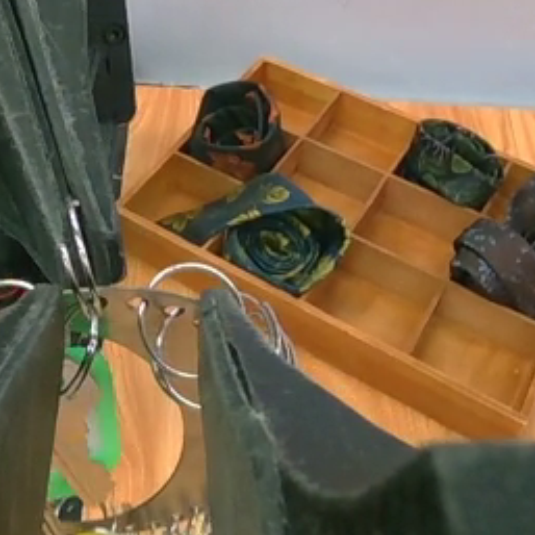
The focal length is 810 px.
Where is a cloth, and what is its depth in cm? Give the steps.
Pixel: (284, 238)
Edge pixels: (237, 266), (284, 177)
Size in pixels = √((284 − 237)² + (266 − 177)²) = 101 px
Real size ≈ 8.1 cm
Distance from the camera = focal length × real size ÷ size in pixels = 810 × 8.1 ÷ 101 = 65.0 cm
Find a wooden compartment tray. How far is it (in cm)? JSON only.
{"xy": [450, 352], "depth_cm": 63.4}
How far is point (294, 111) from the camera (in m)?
0.81
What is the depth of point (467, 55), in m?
0.88
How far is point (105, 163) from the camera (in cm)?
16.4
